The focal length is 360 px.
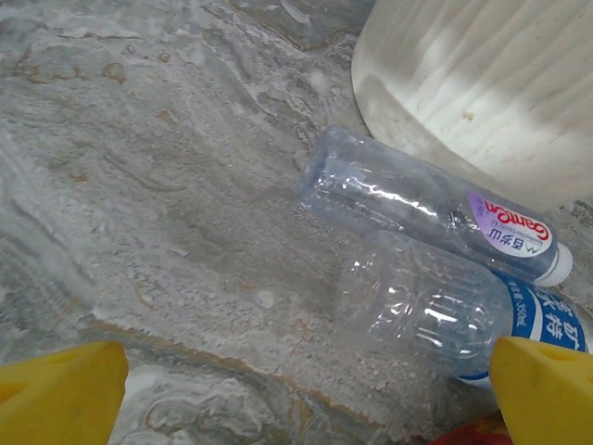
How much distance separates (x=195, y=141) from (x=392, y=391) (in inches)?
7.45

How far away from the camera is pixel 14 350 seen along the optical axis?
0.518ft

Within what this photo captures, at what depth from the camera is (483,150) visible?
21.3 cm

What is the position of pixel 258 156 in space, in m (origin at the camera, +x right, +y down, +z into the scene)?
(-0.028, -0.043, 0.235)

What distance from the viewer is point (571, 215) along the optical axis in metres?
0.32

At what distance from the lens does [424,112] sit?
224 mm

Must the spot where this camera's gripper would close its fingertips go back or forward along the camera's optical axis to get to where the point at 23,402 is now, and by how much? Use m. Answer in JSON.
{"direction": "back", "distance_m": 0.031}

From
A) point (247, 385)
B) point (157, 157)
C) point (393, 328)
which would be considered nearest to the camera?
point (393, 328)

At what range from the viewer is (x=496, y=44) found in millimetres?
172

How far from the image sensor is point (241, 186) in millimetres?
224

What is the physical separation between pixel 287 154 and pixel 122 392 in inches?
7.04

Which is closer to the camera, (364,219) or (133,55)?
(364,219)

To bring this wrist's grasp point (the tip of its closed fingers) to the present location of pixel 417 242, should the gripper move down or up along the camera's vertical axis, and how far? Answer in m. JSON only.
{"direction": "up", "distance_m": 0.025}

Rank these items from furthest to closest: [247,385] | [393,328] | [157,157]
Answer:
1. [157,157]
2. [247,385]
3. [393,328]

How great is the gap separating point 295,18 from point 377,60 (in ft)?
0.31

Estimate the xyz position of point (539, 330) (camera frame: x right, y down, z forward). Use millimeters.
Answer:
(118, 53, 177)

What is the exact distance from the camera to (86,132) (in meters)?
0.20

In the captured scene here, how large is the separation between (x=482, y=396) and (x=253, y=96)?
246 millimetres

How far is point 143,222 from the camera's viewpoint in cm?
19.6

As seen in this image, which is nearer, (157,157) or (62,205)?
(62,205)

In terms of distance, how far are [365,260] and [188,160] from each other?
0.12 meters

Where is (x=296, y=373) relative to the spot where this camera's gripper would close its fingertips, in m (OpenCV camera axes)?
(-0.003, 0.045, 0.101)

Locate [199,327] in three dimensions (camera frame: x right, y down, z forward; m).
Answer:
(-0.052, 0.054, 0.186)

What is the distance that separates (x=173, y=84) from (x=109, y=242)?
0.365ft

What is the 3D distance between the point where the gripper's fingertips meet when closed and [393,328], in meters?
0.08

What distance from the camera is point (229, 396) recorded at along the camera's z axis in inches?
7.05
